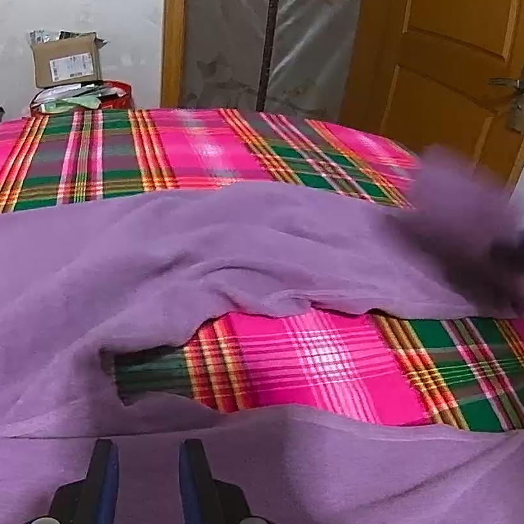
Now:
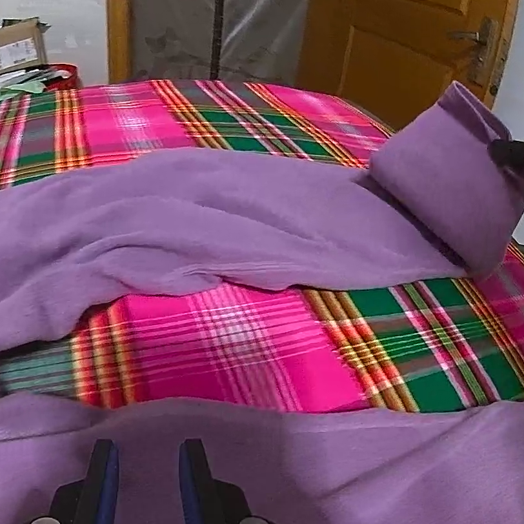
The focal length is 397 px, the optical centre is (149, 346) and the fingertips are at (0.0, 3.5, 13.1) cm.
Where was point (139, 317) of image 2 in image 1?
[242, 333]
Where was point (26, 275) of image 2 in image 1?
[139, 284]
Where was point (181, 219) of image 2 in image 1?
[276, 246]
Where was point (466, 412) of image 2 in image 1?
[506, 433]
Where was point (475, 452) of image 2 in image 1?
[512, 468]
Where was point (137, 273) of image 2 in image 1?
[246, 293]
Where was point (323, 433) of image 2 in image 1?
[398, 443]
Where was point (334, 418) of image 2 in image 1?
[404, 431]
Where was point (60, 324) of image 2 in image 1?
[185, 332]
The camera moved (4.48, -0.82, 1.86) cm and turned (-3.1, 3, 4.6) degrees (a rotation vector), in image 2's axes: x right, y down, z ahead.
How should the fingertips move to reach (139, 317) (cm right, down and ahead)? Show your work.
Same point in image 1: (242, 333)
Lens distortion: small
Without the rotation = (242, 333) rotated by (3.1, -3, -4.6) degrees = (218, 305)
Parallax in x = 218 - 139 = 79 px
Pixels from centre = 218 - 149 = 69 px
Depth = (focal length * move right - pixels from centre * move ahead) / parallax = (397 * 4.48 - 69 * 1.86) / 79 = (1778.56 - 128.34) / 79 = 1650.22 / 79 = 20.9 cm
Right of the camera = (x - centre x) * depth / focal length = (139 - 149) * 20.9 / 397 = -0.5 cm
Down from the camera = (y - centre y) * depth / focal length = (317 - 346) * 20.9 / 397 = -1.5 cm
Offset = (right, down, depth) - fingertips = (-0.5, -1.5, 20.9) - (0.0, 3.5, 13.1) = (-0.5, -5.0, 7.8) cm
Would closing now pinch that exact spot? no
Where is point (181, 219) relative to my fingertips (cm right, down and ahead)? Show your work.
Same point in image 1: (276, 246)
Lens distortion: too large to triangulate
Estimated depth: about 22.2 cm
Right of the camera: about 1.9 cm
Down from the camera: about -7.4 cm
Offset = (right, down, depth) - fingertips = (1.9, -7.4, 22.2) - (0.0, 3.5, 13.1) = (1.9, -10.9, 9.1) cm
Would closing now pinch that exact spot? no
